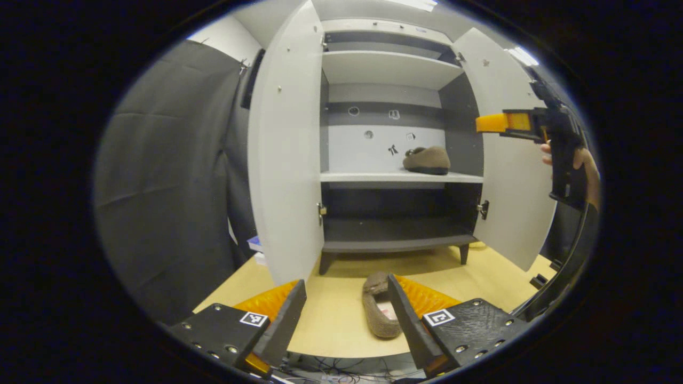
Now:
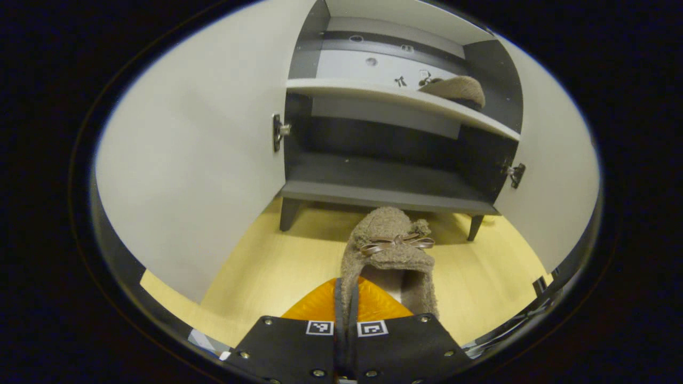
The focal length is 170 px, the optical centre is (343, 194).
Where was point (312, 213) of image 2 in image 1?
[341, 261]
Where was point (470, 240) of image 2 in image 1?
[463, 263]
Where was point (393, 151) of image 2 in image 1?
[395, 209]
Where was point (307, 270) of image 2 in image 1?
[343, 298]
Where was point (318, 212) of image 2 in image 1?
[344, 260]
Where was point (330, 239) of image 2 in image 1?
[355, 276]
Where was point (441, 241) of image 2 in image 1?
[437, 269]
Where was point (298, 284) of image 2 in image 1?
[338, 307]
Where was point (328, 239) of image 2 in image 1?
[353, 277]
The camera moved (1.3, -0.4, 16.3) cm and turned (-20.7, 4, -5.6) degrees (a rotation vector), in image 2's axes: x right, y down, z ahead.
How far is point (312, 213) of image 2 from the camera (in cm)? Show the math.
Match in image 1: (341, 261)
Lens distortion: too large to triangulate
Depth by eye ≈ 41.2 cm
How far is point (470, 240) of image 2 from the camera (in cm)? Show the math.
Match in image 1: (463, 263)
Lens distortion: too large to triangulate
Depth by eye ≈ 35.3 cm
